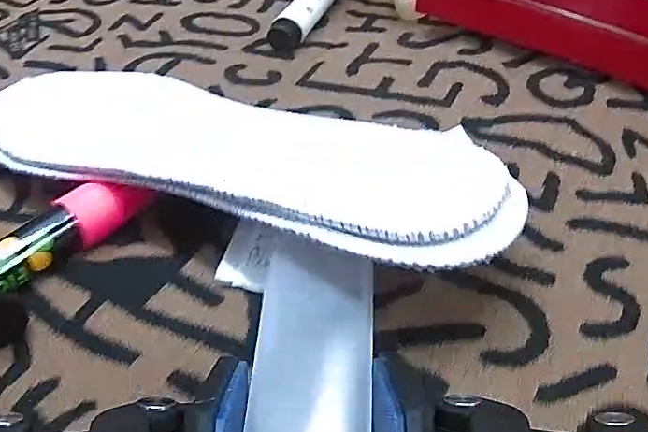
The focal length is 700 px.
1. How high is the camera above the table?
Approximately 150 mm
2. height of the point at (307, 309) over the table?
Approximately 25 mm
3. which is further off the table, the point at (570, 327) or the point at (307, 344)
The point at (307, 344)
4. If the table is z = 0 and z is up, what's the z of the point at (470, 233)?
Approximately 30 mm
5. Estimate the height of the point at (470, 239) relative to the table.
Approximately 30 mm
